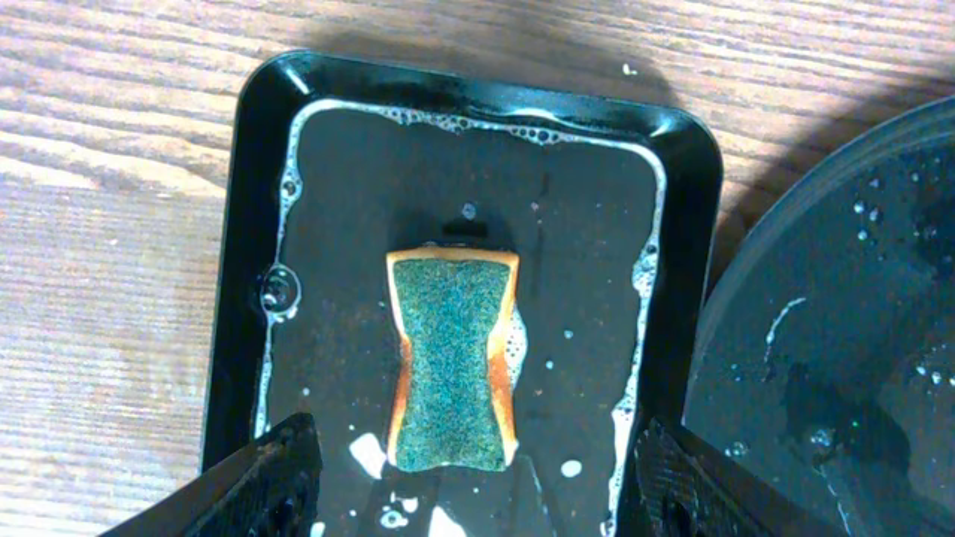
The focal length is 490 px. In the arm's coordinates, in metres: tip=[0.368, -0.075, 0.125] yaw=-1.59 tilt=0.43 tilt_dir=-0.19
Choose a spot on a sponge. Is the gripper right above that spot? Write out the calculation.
Sponge: at (452, 358)
Spot straight below the gripper: (458, 347)
Error right in the picture ≈ -0.002 m
Error up in the picture ≈ -0.004 m
Picture right, in the arm's axes = (cos(yaw), sin(yaw)) = (cos(-1.59), sin(-1.59)) = (-0.019, -1.000)
Picture up, in the arm's axes = (-sin(yaw), cos(yaw)) = (1.000, -0.019)
Move = error right * picture right + error up * picture up = -0.002 * (-0.019, -1.000) + (-0.004) * (1.000, -0.019) = (-0.004, 0.002) m
Target = tip + move = (0.368, -0.075) + (-0.004, 0.002) = (0.364, -0.073) m
Distance to move = sqrt((-0.004)^2 + 0.002^2) = 0.004 m
Lined up (within 0.02 m)? 0.004 < 0.02, so yes
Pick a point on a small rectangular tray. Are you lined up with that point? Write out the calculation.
Small rectangular tray: at (255, 224)
Spot straight below the gripper: (458, 347)
Error right in the picture ≈ -0.082 m
Error up in the picture ≈ 0.048 m
Picture right, in the arm's axes = (cos(yaw), sin(yaw)) = (cos(-1.59), sin(-1.59)) = (-0.019, -1.000)
Picture up, in the arm's axes = (-sin(yaw), cos(yaw)) = (1.000, -0.019)
Move = error right * picture right + error up * picture up = -0.082 * (-0.019, -1.000) + 0.048 * (1.000, -0.019) = (0.050, 0.081) m
Target = tip + move = (0.368, -0.075) + (0.050, 0.081) = (0.418, 0.006) m
Distance to move = sqrt(0.050^2 + 0.081^2) = 0.095 m
Lined up (within 0.02 m)? 0.095 >= 0.02, so no
